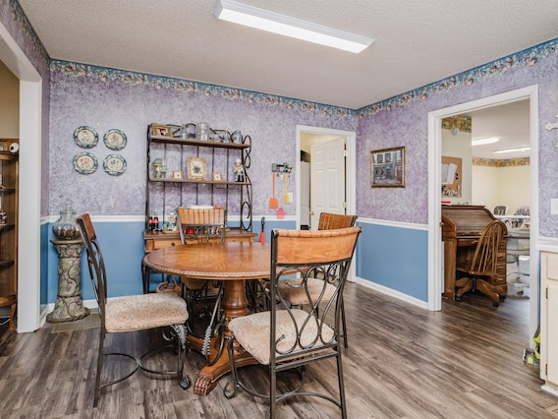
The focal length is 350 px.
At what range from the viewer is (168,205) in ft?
12.5

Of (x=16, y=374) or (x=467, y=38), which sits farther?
(x=467, y=38)

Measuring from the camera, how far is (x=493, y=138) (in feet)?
23.6

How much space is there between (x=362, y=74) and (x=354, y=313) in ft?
8.01

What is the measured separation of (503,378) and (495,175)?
10286mm

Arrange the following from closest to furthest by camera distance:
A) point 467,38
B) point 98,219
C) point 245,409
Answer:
point 245,409
point 467,38
point 98,219

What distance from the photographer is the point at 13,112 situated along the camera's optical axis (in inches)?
127

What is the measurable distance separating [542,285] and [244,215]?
2.93 meters

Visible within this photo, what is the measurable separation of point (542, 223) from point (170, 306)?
9.34 ft

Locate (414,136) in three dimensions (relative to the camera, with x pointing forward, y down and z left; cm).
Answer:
(401, -85, -156)

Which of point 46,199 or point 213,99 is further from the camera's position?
point 213,99

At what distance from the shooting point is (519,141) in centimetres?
750

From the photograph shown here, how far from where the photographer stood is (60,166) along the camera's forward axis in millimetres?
3358

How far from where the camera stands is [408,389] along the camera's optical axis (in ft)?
6.84

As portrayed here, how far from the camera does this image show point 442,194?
17.1 ft

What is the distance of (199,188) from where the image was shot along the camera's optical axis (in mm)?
3955

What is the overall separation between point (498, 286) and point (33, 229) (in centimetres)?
483

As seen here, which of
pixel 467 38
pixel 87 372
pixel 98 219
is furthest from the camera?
pixel 98 219

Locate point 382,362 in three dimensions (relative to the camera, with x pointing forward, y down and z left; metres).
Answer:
(2.43, 1.07, -0.73)

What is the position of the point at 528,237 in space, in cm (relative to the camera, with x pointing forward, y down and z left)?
(457, 37, -328)

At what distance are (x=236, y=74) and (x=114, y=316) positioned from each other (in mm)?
2675

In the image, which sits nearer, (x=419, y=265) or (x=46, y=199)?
(x=46, y=199)

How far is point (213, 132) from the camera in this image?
395 cm
